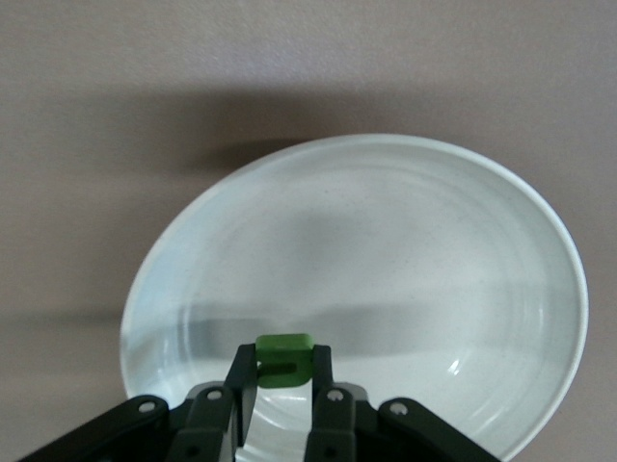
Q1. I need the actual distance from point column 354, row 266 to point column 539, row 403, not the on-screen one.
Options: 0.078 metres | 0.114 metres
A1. 0.114 metres

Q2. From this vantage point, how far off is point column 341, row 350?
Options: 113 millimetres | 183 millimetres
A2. 183 millimetres

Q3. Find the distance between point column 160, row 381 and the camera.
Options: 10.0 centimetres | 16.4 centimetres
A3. 16.4 centimetres

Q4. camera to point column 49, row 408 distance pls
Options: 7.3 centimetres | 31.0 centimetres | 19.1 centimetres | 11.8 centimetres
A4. 19.1 centimetres

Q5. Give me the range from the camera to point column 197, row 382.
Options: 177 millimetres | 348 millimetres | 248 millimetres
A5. 177 millimetres

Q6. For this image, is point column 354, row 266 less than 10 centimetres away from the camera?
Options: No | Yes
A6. No

